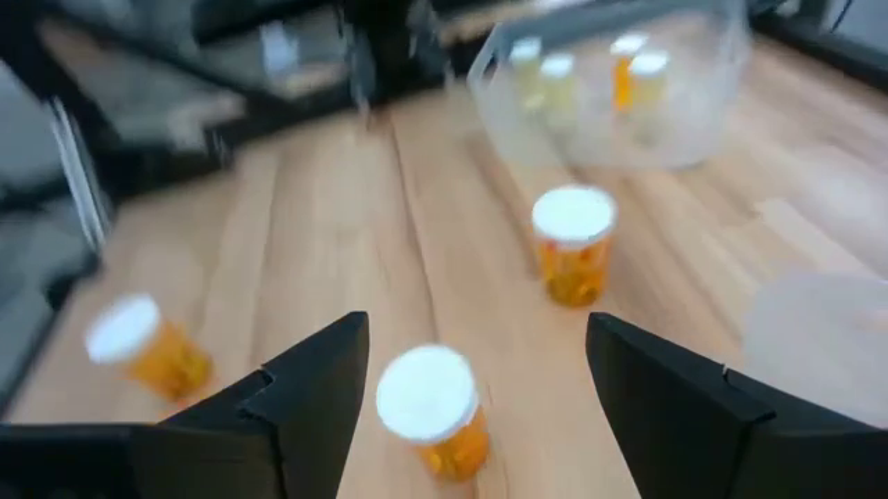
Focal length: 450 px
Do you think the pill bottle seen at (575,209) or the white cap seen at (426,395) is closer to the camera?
The white cap is nearer the lens.
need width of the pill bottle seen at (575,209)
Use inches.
The pill bottle seen at (575,209): about 1.6 in.
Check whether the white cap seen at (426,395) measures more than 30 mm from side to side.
yes
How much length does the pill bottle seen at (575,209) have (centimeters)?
I'd put the pill bottle seen at (575,209) at 7.5 cm.
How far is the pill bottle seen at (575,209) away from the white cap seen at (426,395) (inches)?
Around 5.3 in.
